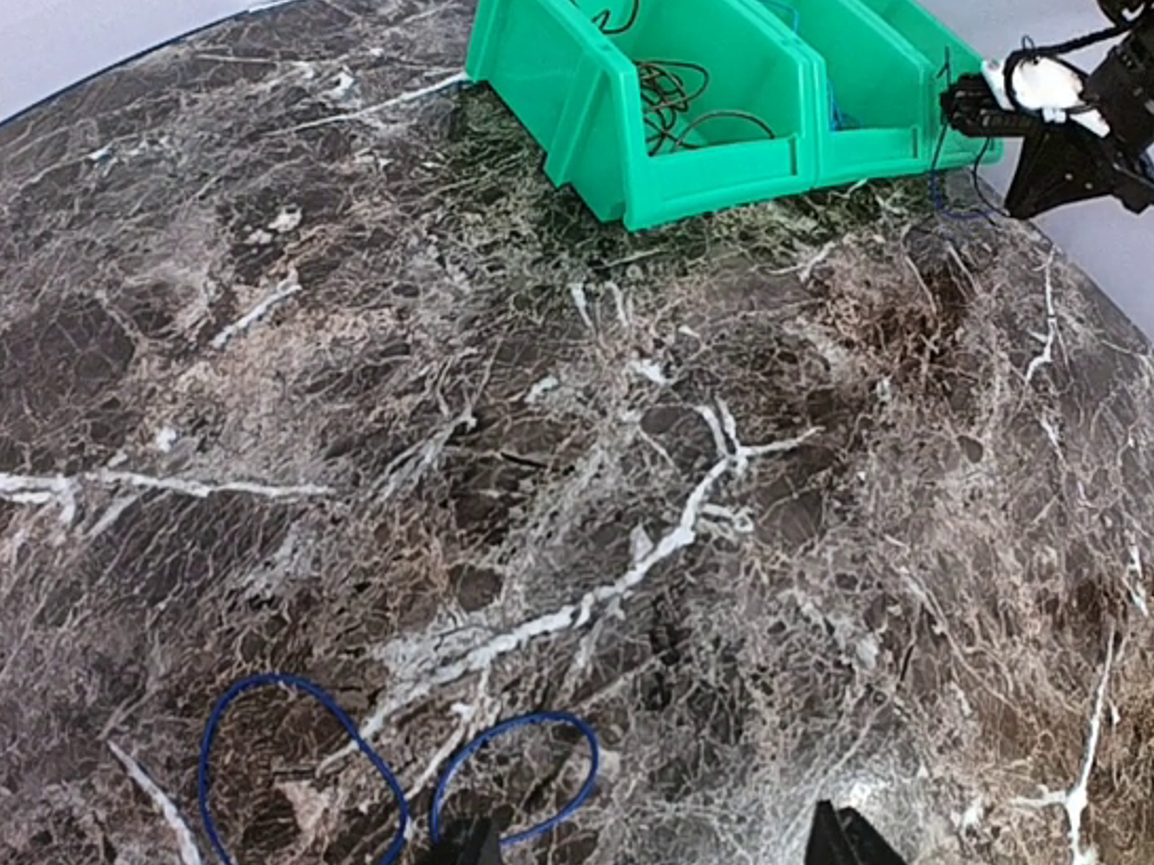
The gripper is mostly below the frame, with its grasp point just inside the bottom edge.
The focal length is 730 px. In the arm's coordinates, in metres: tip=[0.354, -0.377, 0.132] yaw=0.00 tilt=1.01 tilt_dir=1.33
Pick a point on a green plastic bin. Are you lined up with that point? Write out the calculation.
Green plastic bin: at (565, 75)
Spot straight below the gripper: (516, 854)
Gap right in the picture: about -0.013 m (as if seen from straight overhead; perspective puts the point's pixel right of the landing spot)
Gap up in the picture: about 0.298 m
Picture right, in the arm's axes = (cos(yaw), sin(yaw)) = (cos(0.00), sin(0.00)) = (1.000, 0.000)
Picture up, in the arm's axes = (-sin(yaw), cos(yaw)) = (0.000, 1.000)
Move = gap right * picture right + gap up * picture up = -0.013 * (1.000, 0.000) + 0.298 * (0.000, 1.000) = (-0.013, 0.298) m
Target = tip + move = (0.354, -0.377) + (-0.013, 0.298) = (0.341, -0.079) m
Distance to move = sqrt((-0.013)^2 + 0.298^2) = 0.298 m
Lined up (within 0.02 m)? 0.298 >= 0.02, so no
